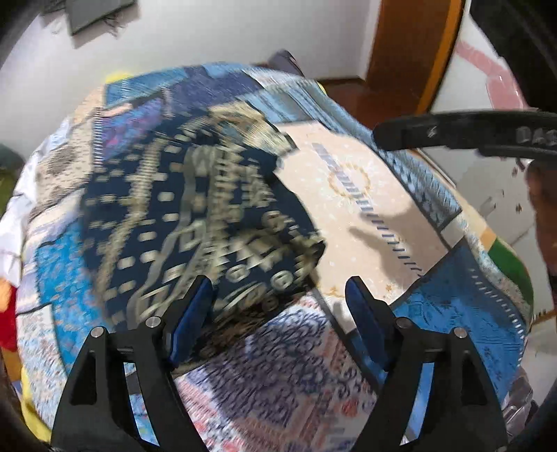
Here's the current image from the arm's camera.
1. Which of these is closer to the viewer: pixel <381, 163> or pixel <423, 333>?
pixel <423, 333>
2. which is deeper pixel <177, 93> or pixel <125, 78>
pixel <125, 78>
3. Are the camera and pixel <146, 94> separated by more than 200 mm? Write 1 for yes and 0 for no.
1
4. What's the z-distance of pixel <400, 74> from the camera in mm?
1325 mm
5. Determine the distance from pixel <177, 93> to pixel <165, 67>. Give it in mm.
921 mm
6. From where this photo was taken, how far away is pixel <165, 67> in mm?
916 mm
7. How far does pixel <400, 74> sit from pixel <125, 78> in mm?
2127 mm
